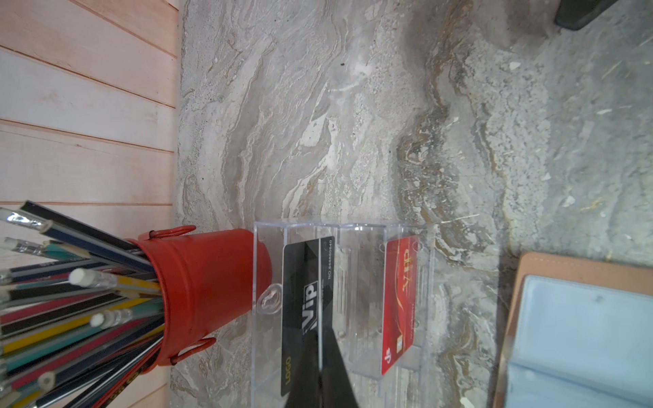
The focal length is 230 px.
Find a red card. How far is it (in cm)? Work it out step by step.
Location: (400, 248)
Edge pixels: (396, 359), (402, 238)
Span in the image = sqrt((402 - 396)^2 + (359 - 238)^2) = 121 px
Real span ≈ 8.5 cm
Depth = focal length * real span / span in the image = 230 * 8.5 / 121 = 16.2 cm
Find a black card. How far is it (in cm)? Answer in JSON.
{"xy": [307, 257], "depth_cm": 14.8}
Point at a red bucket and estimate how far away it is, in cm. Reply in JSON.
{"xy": [202, 264], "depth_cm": 19.0}
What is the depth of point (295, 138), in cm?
24.1
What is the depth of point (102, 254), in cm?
13.4
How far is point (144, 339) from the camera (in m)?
0.158
